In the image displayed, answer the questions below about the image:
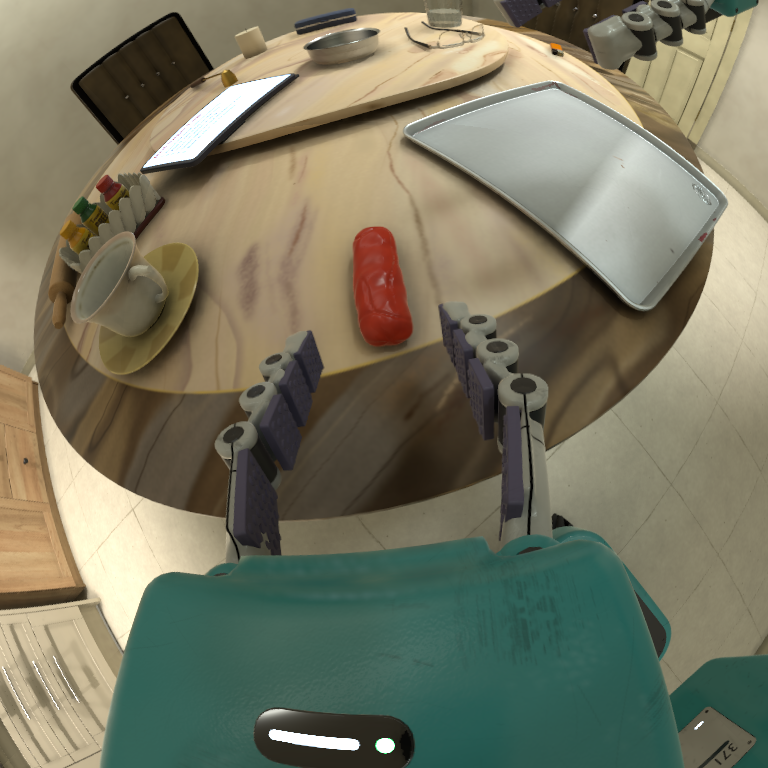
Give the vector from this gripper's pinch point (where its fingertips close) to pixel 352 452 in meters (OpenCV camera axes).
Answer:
(-0.018, 0.058, 0.065)

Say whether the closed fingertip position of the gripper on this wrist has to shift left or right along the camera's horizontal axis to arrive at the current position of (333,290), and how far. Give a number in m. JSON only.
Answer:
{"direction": "left", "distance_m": 0.037}

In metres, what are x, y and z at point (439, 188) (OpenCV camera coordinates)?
(0.052, -0.182, 0.273)

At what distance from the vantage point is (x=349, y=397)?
22.6 cm

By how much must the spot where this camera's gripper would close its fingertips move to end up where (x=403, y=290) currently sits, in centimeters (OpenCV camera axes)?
(1.6, -5.0, 7.2)

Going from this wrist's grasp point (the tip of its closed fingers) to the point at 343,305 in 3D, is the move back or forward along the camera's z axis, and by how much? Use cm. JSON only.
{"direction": "forward", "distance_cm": 9.9}

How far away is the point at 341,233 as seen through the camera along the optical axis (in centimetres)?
27.2

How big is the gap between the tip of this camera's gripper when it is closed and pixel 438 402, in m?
0.081

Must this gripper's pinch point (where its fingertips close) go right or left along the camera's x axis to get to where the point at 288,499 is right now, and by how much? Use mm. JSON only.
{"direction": "left", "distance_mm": 62}

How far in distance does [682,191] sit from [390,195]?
354 millimetres

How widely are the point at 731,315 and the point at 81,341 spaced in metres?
2.008

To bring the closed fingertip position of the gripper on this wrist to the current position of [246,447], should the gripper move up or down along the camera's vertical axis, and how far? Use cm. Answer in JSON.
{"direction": "down", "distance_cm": 3.3}

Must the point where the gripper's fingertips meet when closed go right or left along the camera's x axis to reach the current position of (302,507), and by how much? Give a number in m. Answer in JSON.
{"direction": "left", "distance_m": 0.052}

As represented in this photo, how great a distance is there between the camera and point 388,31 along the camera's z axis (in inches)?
16.31

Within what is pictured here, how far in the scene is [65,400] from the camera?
0.931ft

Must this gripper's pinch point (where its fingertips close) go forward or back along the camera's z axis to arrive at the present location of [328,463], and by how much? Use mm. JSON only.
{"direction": "forward", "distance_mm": 66}

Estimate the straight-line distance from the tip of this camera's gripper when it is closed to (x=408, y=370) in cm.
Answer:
7.8

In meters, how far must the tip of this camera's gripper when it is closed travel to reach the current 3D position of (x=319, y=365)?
0.033

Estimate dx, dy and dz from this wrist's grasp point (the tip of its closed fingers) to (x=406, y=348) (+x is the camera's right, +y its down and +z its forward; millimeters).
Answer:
(18, -11, 81)

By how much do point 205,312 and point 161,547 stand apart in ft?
3.940
